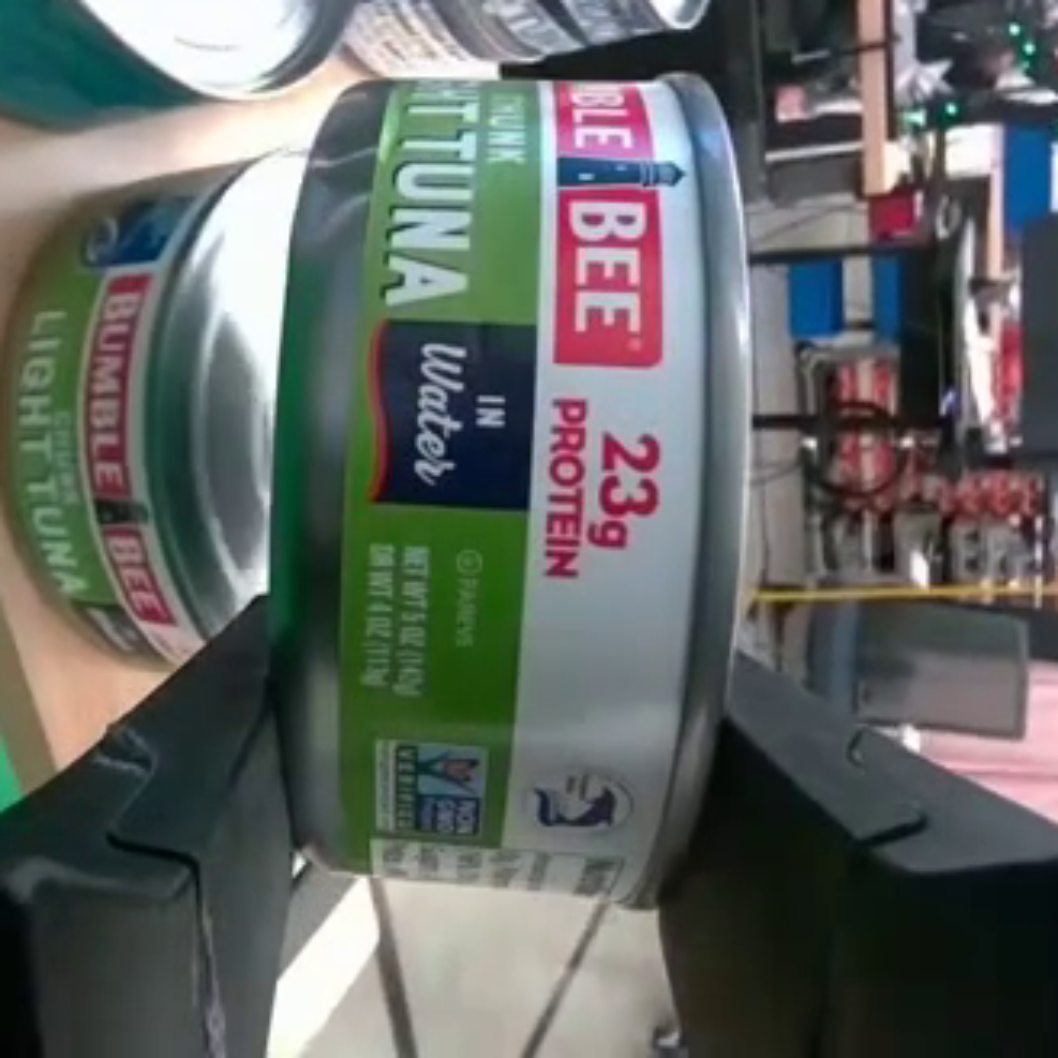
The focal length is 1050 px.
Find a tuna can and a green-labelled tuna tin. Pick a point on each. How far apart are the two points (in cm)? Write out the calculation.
Tuna can: at (91, 11), depth: about 11.7 cm
Green-labelled tuna tin: at (512, 451), depth: about 7.5 cm
Gap across the image: about 6.5 cm
Depth gap = 11.7 - 7.5 = 4.2 cm
Total distance = sqrt(gap across the image^2 + depth gap^2) = sqrt(6.5^2 + 4.2^2) = 7.7 cm
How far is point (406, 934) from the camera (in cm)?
228.3
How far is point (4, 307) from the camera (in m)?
0.147
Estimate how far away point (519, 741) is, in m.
0.081
